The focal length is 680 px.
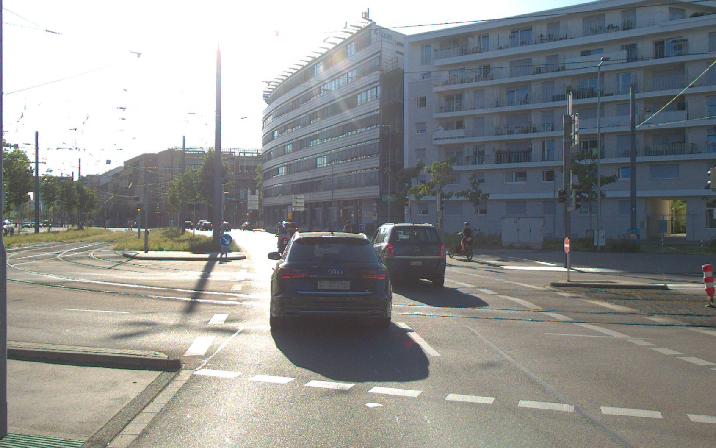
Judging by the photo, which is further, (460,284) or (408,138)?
(408,138)

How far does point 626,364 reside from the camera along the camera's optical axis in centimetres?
807

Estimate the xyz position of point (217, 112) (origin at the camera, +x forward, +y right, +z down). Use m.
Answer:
(40.87, -8.42, -6.35)

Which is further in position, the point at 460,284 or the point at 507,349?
the point at 460,284

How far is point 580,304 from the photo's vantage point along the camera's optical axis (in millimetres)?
14451

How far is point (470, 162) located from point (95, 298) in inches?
2363

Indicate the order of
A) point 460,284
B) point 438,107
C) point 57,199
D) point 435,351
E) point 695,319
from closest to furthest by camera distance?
point 435,351
point 695,319
point 460,284
point 57,199
point 438,107

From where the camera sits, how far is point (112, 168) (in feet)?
164

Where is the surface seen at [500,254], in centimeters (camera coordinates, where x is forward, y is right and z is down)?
(3769, 785, 159)

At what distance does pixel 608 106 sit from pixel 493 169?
12.6m

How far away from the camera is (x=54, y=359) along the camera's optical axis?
788 centimetres

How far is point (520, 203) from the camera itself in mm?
69888

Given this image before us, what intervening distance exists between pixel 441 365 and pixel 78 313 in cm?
812

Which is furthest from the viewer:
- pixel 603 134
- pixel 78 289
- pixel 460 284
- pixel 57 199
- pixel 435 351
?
pixel 57 199

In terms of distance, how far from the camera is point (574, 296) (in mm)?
16033

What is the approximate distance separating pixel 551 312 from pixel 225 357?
24.2 feet

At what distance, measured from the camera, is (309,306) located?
9229mm

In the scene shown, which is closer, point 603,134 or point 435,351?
point 435,351

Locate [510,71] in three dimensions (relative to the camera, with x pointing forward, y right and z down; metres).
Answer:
(71.22, 15.96, -15.19)

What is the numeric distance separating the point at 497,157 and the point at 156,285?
55222 millimetres

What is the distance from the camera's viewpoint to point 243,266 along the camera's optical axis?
27.1m

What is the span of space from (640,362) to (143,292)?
495 inches

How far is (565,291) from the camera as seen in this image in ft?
57.0
